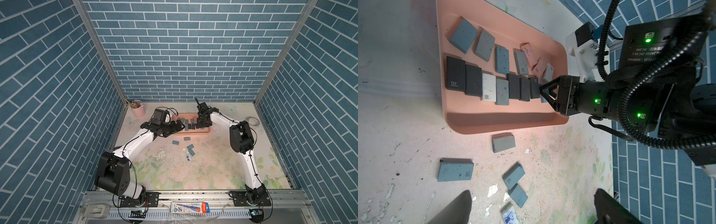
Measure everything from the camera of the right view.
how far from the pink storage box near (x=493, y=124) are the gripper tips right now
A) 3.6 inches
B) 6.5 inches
B) 6.5 inches
